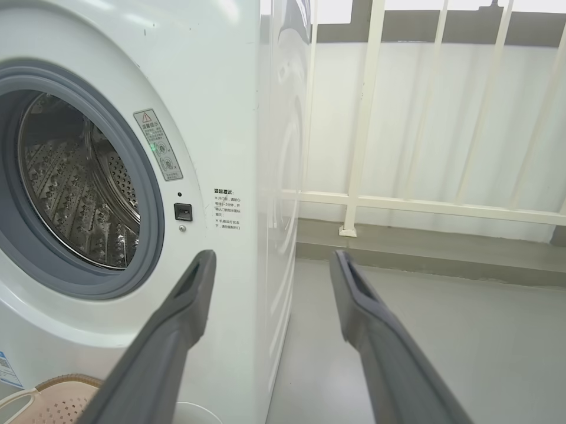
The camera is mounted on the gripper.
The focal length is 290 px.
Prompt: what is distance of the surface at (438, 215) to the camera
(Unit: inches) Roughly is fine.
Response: 50 in

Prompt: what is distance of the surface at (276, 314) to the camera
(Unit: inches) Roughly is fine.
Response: 20 in

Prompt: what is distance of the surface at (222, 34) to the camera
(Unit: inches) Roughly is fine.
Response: 10 in

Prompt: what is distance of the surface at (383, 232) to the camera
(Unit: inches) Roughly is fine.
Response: 51 in

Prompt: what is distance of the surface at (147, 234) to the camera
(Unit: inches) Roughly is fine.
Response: 14 in

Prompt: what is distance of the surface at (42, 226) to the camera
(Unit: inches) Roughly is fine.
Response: 19 in

